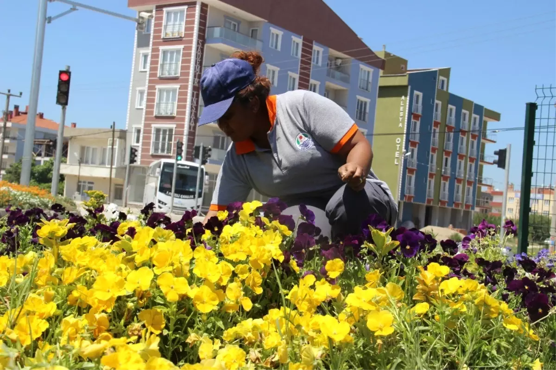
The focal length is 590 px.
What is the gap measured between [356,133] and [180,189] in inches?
1115

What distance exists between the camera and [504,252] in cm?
480

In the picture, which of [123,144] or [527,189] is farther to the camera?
[123,144]

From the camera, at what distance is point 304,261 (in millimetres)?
2307

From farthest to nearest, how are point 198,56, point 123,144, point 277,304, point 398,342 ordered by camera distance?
point 123,144 > point 198,56 > point 277,304 > point 398,342

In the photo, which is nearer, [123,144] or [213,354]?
[213,354]

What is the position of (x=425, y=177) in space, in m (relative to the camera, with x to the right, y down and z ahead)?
(13.53, -0.68, 54.41)

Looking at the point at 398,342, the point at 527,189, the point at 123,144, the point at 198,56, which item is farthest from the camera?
the point at 123,144

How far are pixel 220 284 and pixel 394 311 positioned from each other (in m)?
0.49

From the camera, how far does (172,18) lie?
38.5 metres

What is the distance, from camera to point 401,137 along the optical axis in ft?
171

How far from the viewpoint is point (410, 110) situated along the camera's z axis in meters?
52.1

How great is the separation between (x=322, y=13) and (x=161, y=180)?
69.3ft

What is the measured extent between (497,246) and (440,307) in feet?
10.9

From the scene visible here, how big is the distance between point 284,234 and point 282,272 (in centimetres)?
15

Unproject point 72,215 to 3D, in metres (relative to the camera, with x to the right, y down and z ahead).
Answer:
(-1.27, 0.19, 3.66)

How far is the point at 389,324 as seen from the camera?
1.40m

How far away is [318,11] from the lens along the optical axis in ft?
146

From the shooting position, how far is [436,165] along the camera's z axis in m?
56.0

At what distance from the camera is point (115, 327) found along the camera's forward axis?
62.5 inches

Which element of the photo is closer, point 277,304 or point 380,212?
point 277,304

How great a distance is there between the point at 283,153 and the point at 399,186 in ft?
162

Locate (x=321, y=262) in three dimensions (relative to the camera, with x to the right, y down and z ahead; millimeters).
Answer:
(171, 305, 2332)
